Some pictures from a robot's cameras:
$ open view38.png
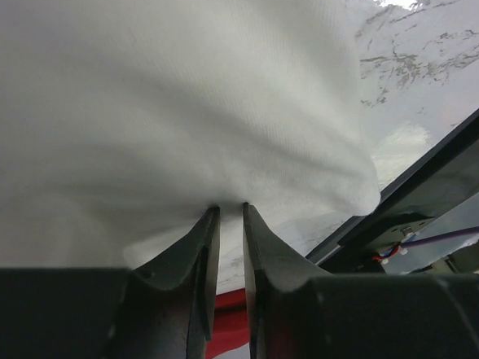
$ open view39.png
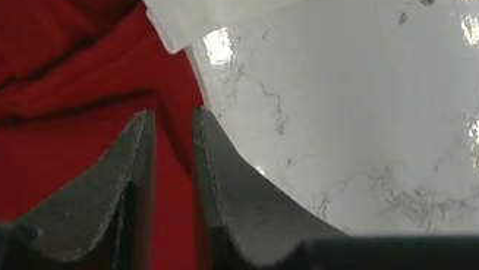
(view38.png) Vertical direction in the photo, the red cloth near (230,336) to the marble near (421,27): up.
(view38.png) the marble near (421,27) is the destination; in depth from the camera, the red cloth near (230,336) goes closer
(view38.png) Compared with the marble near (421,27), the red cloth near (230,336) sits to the left in the photo.
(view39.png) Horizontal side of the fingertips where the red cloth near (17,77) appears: left
